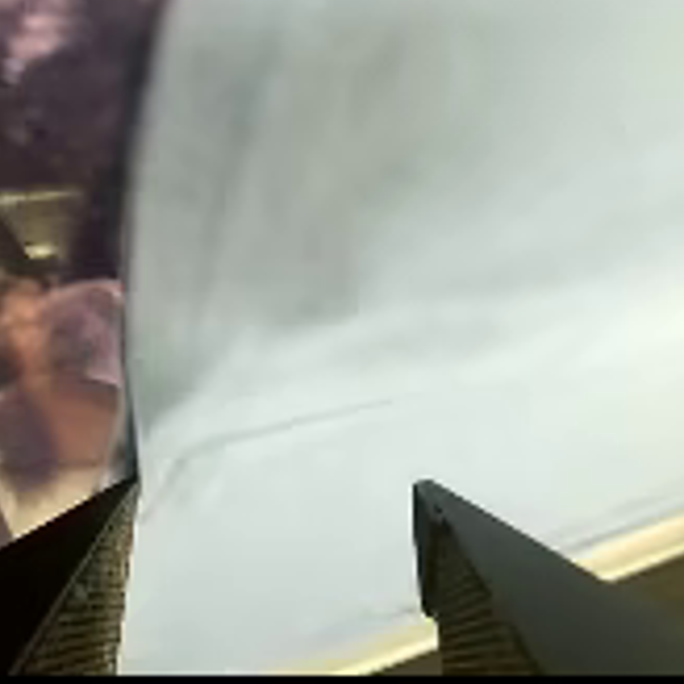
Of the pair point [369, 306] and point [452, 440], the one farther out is point [452, 440].
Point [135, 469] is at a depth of 245 mm.
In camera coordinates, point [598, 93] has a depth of 228 mm.
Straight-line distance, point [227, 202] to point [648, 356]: 185 mm.
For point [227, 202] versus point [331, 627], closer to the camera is point [227, 202].
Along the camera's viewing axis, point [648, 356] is 333 mm out.
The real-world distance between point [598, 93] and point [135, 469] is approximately 139 mm.
